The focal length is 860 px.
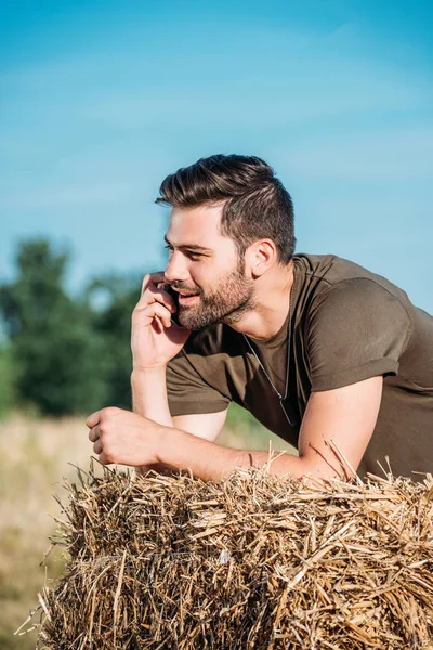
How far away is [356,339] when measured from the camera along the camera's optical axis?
3143 mm

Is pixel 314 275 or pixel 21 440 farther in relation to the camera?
pixel 21 440

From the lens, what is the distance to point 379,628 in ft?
7.85

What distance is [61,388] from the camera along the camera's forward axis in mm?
38000

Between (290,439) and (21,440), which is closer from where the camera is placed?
(290,439)

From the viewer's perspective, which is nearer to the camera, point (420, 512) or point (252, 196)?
point (420, 512)

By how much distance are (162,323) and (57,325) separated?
35759 mm

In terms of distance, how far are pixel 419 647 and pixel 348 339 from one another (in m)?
1.15

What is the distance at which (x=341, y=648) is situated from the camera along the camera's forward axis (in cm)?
238

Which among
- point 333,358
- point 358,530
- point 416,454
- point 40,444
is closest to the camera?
point 358,530

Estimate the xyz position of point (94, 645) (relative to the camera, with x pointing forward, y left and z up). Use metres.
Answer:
(2.96, 0.42, -1.10)

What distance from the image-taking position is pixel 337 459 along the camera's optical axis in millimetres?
2961

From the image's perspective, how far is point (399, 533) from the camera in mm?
2482

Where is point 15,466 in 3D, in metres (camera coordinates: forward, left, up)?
(16.20, 3.79, -2.66)

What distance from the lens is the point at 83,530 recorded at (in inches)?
128

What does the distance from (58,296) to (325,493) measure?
3956 cm

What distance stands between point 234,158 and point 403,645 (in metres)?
2.19

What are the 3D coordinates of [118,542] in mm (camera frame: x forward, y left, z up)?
(3072, 350, -776)

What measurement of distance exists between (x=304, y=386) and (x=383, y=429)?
382 mm

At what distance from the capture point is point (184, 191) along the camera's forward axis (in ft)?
11.8

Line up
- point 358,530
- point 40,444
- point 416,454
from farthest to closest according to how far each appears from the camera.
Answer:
point 40,444
point 416,454
point 358,530

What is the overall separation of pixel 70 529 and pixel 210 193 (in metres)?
1.48

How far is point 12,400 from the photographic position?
125 ft
